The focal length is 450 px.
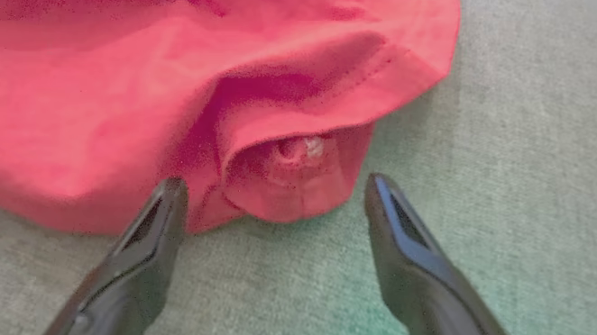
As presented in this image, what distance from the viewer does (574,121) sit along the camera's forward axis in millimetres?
168

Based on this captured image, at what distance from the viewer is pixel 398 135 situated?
0.489 feet

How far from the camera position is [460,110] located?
6.35 inches

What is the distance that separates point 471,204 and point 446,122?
3.3cm

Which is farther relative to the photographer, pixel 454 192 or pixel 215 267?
pixel 454 192

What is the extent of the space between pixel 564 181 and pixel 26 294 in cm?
15.9

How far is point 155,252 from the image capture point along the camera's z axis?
83 millimetres

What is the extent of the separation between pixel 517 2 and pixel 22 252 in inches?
9.20

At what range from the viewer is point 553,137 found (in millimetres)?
161

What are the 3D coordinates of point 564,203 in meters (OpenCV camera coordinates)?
(0.082, 0.011, 0.143)

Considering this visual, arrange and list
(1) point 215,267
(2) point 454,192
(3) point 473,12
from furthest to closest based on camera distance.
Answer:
1. (3) point 473,12
2. (2) point 454,192
3. (1) point 215,267

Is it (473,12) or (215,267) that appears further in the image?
(473,12)

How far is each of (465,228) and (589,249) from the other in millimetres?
37

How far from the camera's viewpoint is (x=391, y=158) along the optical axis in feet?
0.467

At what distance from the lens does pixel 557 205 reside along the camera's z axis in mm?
142

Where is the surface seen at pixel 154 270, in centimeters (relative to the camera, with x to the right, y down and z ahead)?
(-2.7, 1.9, 8.2)

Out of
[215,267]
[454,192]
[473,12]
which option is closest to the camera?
[215,267]

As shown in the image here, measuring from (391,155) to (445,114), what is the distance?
0.031 meters

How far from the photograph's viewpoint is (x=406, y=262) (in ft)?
0.269

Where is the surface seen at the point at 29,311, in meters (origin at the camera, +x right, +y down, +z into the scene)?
(-0.063, 0.034, 0.101)

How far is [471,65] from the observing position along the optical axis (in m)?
0.179

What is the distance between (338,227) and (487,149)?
0.062 m
